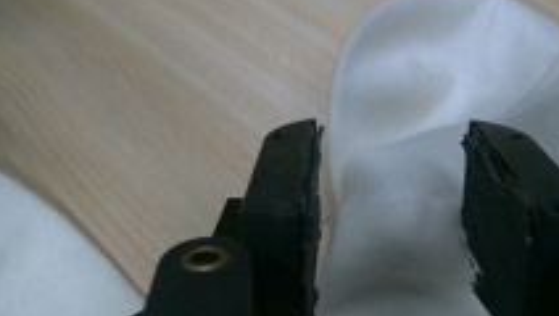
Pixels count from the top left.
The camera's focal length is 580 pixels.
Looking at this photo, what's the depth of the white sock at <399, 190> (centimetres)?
approx. 9.7 cm

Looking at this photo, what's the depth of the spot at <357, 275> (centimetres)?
approx. 9.6 cm

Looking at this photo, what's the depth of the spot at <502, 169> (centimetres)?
approx. 7.7 cm

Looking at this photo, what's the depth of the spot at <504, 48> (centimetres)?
approx. 11.7 cm

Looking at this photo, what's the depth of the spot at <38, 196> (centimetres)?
approx. 14.2 cm

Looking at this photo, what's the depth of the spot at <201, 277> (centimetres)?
approx. 6.4 cm

